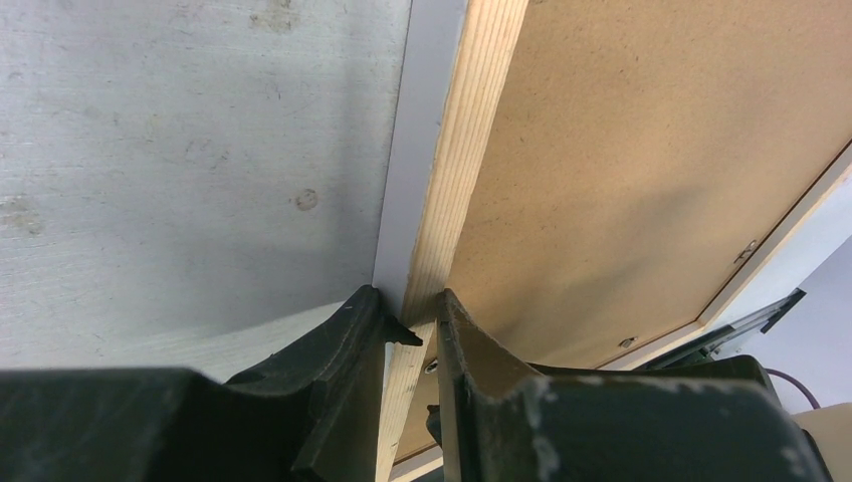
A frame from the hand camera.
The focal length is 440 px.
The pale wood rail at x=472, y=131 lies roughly 7 cm from the fingertips.
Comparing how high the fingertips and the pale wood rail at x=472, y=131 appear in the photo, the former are lower.
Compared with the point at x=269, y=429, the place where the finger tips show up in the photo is higher.
